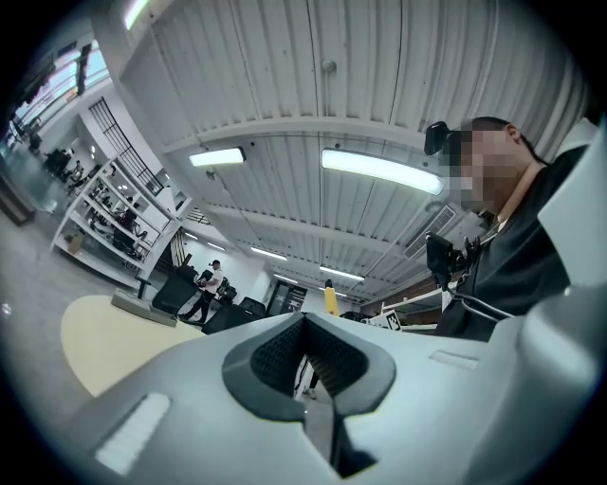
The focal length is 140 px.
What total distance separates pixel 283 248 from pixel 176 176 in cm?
358.5

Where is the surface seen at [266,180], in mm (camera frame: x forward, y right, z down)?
(2268, -623, -1042)

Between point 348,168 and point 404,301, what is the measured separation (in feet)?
7.593

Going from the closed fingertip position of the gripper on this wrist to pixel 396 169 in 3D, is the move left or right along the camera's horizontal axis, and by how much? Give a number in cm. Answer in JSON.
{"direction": "right", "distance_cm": 82.4}

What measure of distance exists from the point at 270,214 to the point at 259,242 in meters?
2.053

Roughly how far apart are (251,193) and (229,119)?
143.3cm

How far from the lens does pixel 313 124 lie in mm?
1140

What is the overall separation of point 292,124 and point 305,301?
18.266ft

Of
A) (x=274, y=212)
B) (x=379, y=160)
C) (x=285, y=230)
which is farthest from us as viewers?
(x=285, y=230)

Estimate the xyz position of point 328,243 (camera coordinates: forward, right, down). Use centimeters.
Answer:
(334.1, 60.8, 4.8)

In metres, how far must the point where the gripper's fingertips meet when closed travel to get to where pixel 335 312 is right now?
0.214

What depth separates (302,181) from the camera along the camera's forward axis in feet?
6.716

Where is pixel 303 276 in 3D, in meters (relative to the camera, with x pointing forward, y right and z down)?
(5.776, 0.044, 1.413)

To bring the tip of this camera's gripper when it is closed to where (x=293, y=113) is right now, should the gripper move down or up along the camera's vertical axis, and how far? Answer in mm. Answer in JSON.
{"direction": "up", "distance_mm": 1432}

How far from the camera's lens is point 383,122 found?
102.0cm

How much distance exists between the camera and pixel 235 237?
17.209 ft

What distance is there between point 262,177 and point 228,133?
0.898 metres

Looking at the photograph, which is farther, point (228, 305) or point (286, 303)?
point (286, 303)

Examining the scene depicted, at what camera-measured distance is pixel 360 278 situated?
345.6 centimetres

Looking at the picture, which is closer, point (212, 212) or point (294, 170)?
point (294, 170)

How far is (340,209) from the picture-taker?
89.84 inches

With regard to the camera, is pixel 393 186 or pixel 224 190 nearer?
pixel 393 186

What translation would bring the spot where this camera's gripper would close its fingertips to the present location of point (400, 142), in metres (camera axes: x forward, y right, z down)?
(0.864, 0.863, -0.942)

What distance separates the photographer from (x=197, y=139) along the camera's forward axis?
156.4cm

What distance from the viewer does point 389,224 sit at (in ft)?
6.939

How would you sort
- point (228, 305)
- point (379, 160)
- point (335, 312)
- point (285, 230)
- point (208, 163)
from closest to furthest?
point (335, 312)
point (379, 160)
point (228, 305)
point (208, 163)
point (285, 230)

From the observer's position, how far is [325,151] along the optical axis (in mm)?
1181
